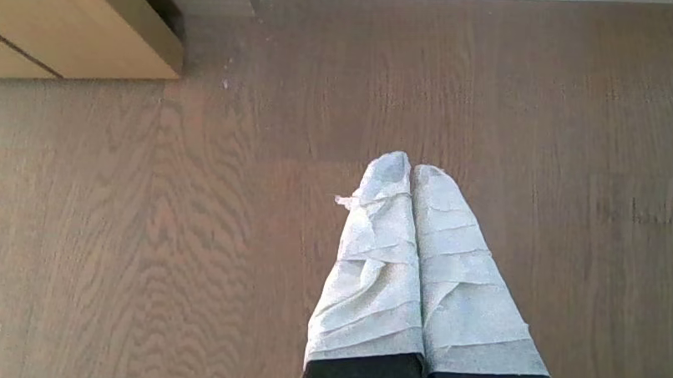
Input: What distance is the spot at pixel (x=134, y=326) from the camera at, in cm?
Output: 63.1
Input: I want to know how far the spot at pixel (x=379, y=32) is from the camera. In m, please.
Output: 0.675
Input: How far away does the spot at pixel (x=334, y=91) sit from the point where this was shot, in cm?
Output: 66.5
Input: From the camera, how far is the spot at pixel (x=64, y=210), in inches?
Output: 26.1
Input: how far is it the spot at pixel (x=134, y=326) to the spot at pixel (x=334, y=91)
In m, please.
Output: 0.365
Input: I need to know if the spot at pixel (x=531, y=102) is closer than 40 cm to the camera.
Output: No.
